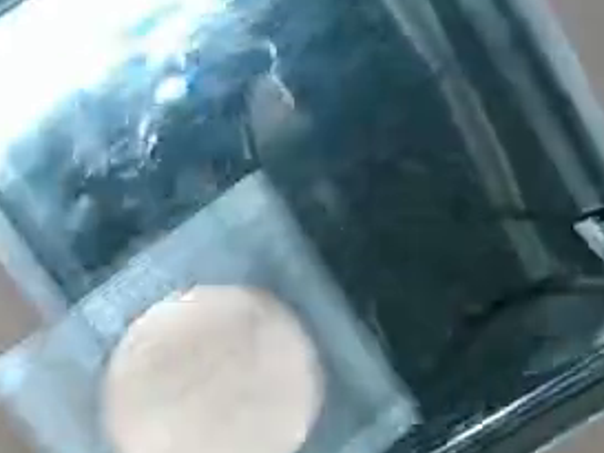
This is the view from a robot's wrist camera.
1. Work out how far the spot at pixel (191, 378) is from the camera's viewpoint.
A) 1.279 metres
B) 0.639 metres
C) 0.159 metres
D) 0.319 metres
D)
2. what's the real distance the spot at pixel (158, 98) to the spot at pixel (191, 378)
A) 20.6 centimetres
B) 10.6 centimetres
B)
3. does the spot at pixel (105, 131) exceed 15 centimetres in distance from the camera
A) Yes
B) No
A)
